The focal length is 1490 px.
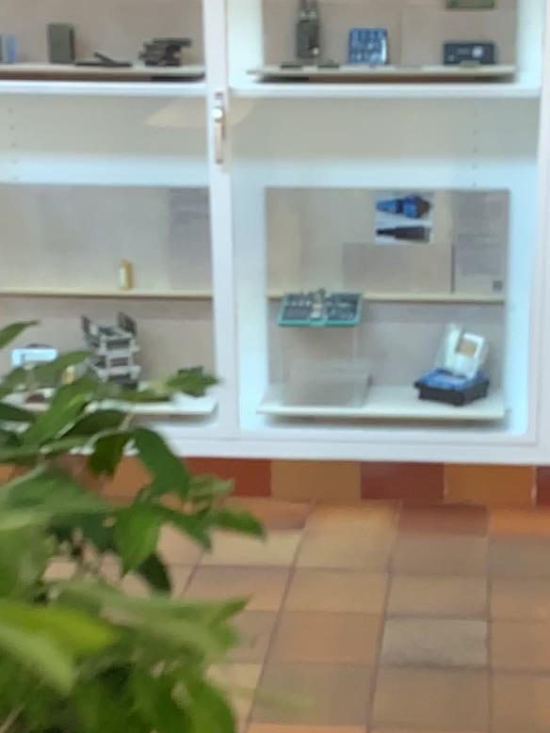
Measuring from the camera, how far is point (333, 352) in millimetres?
4433

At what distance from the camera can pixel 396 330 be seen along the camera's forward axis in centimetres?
439

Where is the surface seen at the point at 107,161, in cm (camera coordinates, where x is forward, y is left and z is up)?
(441, 49, 60)

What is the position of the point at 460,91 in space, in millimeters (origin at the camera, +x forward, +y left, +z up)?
(3995, -498, 739)

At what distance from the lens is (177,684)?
114cm

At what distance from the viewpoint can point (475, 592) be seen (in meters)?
3.59

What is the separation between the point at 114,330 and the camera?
453 centimetres

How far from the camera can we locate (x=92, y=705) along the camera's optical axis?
107 cm

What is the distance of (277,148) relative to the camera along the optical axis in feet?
14.1

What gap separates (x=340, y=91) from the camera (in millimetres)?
4020

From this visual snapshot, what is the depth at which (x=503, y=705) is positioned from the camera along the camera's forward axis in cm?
305
